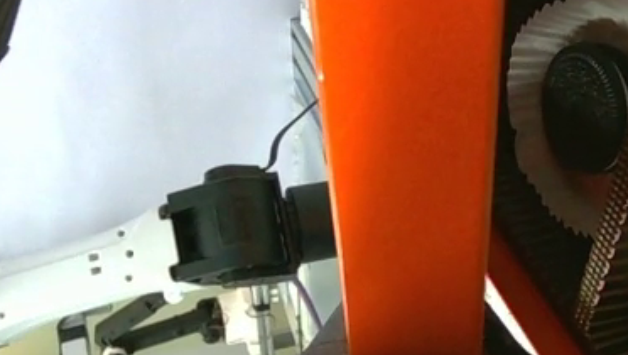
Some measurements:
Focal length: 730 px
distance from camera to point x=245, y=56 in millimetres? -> 833
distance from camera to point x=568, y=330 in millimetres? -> 225
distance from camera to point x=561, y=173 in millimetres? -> 274
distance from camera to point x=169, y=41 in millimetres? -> 805
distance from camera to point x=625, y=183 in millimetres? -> 199
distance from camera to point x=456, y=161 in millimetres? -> 74
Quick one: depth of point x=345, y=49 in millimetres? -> 70
